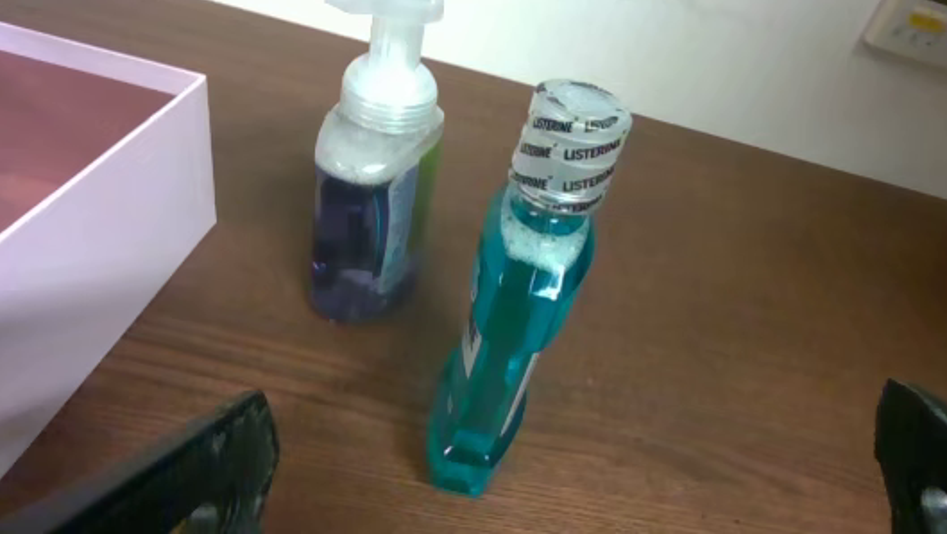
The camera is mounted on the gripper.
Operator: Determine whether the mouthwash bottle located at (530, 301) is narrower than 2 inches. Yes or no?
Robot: Yes
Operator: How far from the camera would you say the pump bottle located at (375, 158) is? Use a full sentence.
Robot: From the viewpoint of this photo, the pump bottle located at (375, 158) is 9.9 inches away.
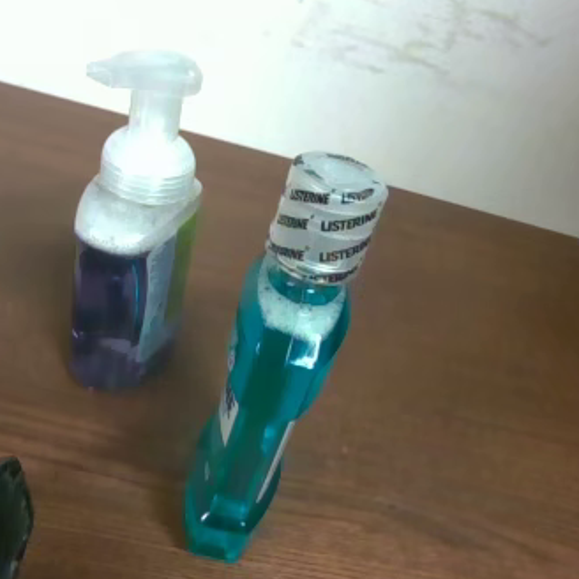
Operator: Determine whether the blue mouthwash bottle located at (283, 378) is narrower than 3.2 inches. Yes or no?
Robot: Yes
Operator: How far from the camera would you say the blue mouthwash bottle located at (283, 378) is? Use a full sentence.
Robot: From the viewpoint of this photo, the blue mouthwash bottle located at (283, 378) is 7.4 inches away.
